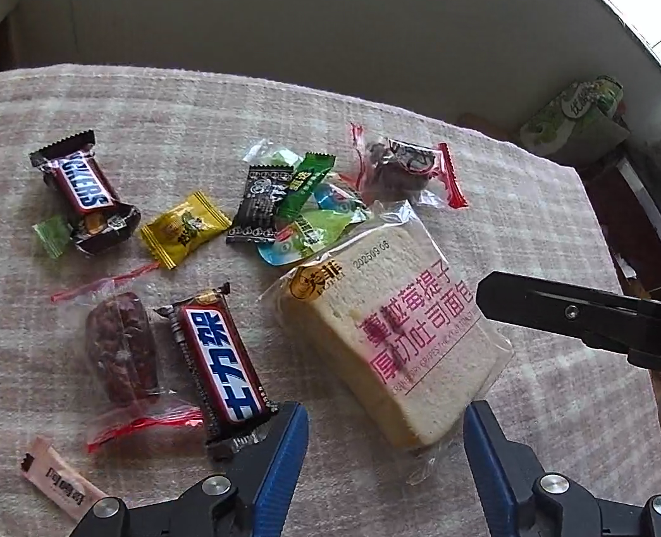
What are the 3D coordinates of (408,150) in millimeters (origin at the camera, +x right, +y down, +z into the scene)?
(51, -81, 252)

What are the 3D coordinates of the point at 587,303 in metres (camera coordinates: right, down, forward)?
(0.092, 0.011, 0.118)

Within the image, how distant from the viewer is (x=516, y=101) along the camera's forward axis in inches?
30.85

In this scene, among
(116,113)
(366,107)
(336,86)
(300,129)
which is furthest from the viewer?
(336,86)

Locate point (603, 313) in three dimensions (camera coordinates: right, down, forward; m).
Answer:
(0.097, 0.014, 0.114)

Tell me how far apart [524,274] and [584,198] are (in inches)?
8.12

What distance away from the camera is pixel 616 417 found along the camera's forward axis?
0.876ft

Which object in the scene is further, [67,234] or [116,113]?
[116,113]

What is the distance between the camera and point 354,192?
237mm

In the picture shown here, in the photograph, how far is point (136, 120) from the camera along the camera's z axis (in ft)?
0.71

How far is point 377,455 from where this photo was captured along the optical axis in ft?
0.61

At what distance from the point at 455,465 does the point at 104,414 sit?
19.0 cm

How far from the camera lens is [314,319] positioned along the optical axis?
0.589 feet

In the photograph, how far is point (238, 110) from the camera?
0.822 feet

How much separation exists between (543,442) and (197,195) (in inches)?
10.95

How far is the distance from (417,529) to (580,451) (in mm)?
164

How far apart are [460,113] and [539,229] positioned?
600mm

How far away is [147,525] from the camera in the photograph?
2.48 inches

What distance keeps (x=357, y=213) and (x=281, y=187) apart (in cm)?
4.7

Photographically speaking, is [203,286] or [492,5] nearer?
[203,286]

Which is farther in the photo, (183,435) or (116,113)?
(116,113)

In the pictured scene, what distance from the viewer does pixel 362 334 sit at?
18.0 centimetres

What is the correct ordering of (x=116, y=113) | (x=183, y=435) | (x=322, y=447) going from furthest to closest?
1. (x=116, y=113)
2. (x=322, y=447)
3. (x=183, y=435)
